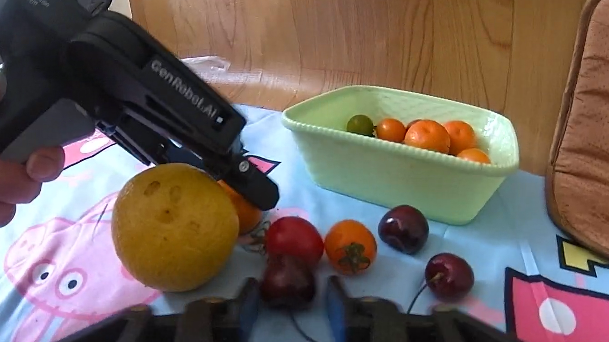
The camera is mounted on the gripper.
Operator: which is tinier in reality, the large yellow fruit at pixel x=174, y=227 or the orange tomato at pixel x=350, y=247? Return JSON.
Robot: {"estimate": "orange tomato"}
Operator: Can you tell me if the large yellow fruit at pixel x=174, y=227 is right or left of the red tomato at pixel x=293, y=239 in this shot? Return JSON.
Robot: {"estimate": "left"}
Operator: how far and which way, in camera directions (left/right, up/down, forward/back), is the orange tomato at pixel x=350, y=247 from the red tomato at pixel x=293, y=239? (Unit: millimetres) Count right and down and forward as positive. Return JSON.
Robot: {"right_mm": 28, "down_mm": 3, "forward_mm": -6}
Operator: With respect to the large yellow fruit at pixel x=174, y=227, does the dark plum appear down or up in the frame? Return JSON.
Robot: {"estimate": "down"}
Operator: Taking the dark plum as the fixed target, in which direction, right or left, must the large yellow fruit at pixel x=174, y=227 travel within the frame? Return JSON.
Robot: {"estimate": "right"}
